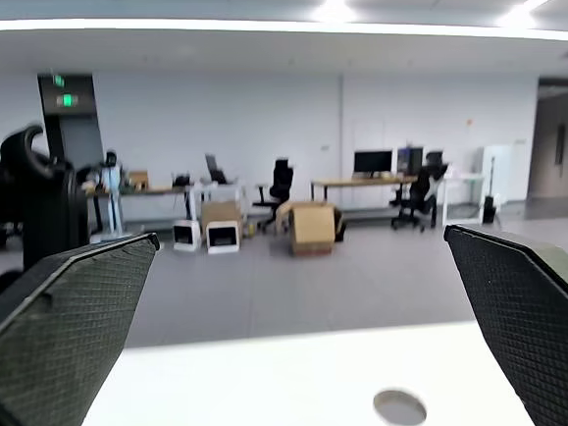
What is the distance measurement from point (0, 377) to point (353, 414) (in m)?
0.322

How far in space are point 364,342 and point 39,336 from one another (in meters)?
0.406

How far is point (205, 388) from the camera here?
0.327 metres

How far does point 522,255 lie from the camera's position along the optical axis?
0.065 m

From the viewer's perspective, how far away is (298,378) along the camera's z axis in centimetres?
33.4

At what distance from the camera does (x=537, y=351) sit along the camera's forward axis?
6.2cm

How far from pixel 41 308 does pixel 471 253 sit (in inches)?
3.96

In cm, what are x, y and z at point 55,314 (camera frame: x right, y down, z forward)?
(-4.1, 1.8, 5.2)

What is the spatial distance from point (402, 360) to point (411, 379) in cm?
2.9

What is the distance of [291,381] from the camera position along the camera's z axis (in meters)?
0.331

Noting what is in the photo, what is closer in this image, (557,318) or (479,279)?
(557,318)

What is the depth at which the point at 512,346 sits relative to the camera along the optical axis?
0.224ft

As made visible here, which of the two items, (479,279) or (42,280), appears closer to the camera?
(42,280)

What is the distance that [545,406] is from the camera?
0.060m

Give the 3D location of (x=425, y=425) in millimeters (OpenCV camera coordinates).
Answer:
(134, 202, 274)

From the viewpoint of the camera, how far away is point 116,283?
2.91 inches

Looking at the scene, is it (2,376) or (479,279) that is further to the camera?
(479,279)

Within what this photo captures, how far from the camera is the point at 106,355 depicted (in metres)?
0.070

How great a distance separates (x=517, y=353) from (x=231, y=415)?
0.993 ft

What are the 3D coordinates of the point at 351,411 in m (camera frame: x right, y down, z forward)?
(0.068, 0.199, 0.290)
